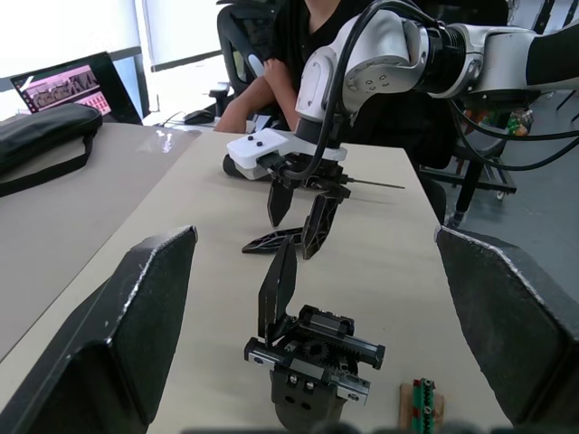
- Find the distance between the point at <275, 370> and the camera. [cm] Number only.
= 20.1
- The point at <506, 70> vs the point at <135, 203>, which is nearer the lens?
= point at <506, 70>
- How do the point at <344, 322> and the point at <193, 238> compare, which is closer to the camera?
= point at <193, 238>
